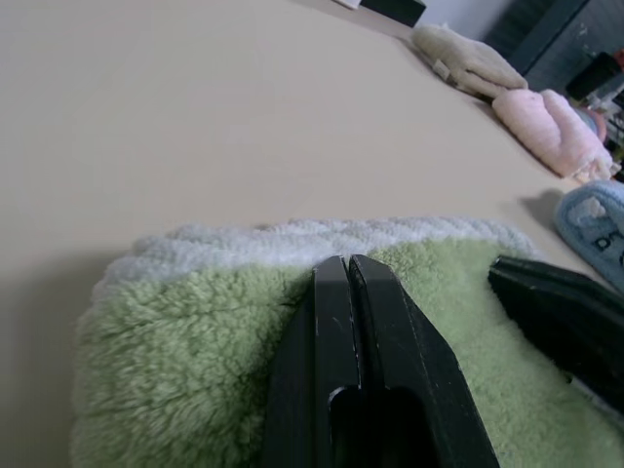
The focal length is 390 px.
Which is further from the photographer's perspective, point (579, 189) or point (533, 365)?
point (579, 189)

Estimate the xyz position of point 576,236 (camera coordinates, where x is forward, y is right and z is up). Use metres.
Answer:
(0.285, 0.199, -0.001)

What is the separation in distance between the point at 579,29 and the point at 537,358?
1.03m

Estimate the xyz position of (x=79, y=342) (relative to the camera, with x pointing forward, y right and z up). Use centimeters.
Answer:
(6.6, -4.0, -1.9)

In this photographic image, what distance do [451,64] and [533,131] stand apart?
125 millimetres

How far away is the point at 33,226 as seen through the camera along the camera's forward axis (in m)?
0.09

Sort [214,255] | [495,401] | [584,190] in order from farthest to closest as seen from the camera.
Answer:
[584,190], [495,401], [214,255]

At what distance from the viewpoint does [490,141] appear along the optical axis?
0.38 metres

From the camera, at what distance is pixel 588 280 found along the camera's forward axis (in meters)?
0.12

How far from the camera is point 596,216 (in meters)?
0.28

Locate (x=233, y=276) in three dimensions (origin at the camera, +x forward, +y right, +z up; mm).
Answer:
(80, -16, -9)

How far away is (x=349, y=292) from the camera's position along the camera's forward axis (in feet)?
0.26

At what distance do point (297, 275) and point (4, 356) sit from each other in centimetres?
5.8

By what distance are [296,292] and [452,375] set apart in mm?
38

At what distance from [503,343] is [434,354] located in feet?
0.24

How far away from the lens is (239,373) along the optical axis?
7.0 cm

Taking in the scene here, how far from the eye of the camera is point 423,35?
496mm

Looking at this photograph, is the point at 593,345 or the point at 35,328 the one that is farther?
the point at 593,345

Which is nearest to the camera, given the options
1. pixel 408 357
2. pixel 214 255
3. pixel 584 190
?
pixel 408 357

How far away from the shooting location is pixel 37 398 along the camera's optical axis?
0.214ft

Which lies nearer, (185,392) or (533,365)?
(185,392)

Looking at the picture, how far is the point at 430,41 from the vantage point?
48.6cm

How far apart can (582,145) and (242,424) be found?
0.49 m
